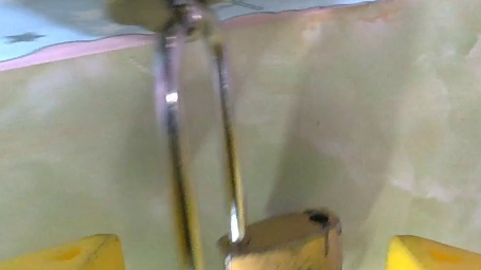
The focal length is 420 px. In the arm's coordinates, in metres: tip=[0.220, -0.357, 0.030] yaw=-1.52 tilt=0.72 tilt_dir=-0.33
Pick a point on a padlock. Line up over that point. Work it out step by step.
Padlock: at (285, 267)
Going straight down, the gripper lands at: (252, 229)
Gap right in the picture ≈ 0.008 m
Gap up in the picture ≈ -0.008 m
Picture right, in the arm's axes = (cos(yaw), sin(yaw)) = (cos(-1.52), sin(-1.52)) = (0.051, -0.999)
Picture up, in the arm's axes = (-sin(yaw), cos(yaw)) = (0.999, 0.051)
Move = gap right · picture right + gap up · picture up = 0.008 · (0.051, -0.999) + (-0.008) · (0.999, 0.051) = (-0.008, -0.008) m
New position = tip + move = (0.220, -0.357) + (-0.008, -0.008) = (0.212, -0.365) m
Distance to move = √((-0.008)² + (-0.008)²) = 0.011 m
Lined up before moving (within 0.02 m)? 0.011 < 0.02, so yes
